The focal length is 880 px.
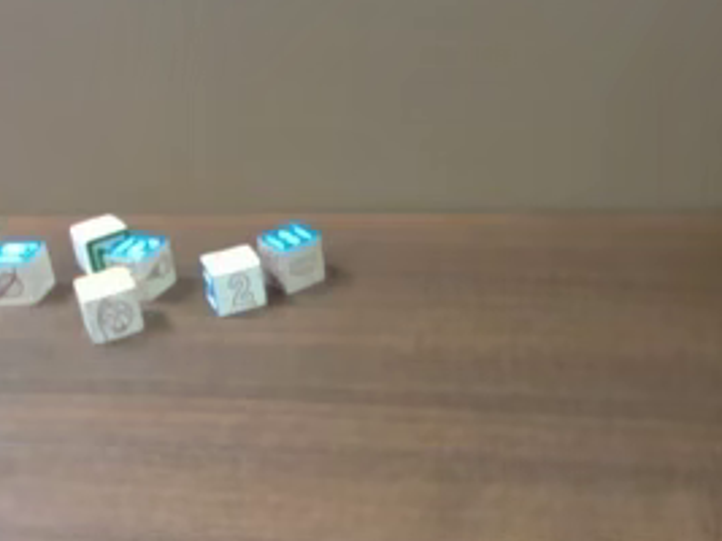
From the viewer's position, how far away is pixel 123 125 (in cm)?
65.2

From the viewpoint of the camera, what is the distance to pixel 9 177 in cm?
69.1

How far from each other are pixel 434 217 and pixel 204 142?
17.8 cm

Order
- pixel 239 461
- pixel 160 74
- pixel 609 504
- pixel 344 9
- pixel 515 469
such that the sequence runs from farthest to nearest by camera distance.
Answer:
pixel 160 74 > pixel 344 9 > pixel 239 461 > pixel 515 469 > pixel 609 504

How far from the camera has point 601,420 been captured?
0.408 m

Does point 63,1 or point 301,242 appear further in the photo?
point 63,1

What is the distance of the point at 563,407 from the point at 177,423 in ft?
0.619

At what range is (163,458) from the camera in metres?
0.414

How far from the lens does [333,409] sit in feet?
1.428

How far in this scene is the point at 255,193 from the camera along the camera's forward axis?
66.1 cm

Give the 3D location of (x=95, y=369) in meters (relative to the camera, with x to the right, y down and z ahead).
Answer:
(-0.144, 0.053, 0.490)

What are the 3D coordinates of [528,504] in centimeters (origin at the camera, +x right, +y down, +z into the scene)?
(7.0, 9.7, 36.4)

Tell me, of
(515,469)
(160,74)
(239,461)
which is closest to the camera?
(515,469)

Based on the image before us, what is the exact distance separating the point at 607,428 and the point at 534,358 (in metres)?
0.068

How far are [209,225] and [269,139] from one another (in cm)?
7.8

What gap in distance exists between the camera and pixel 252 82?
619 millimetres

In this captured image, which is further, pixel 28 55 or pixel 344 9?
pixel 28 55

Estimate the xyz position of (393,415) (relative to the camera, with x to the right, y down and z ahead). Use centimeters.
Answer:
(1.6, 6.9, 42.6)

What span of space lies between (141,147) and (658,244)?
376mm

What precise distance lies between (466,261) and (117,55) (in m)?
0.288

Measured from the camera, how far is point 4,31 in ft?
2.076

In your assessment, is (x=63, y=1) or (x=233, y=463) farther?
(x=63, y=1)

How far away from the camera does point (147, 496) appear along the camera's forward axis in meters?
0.392
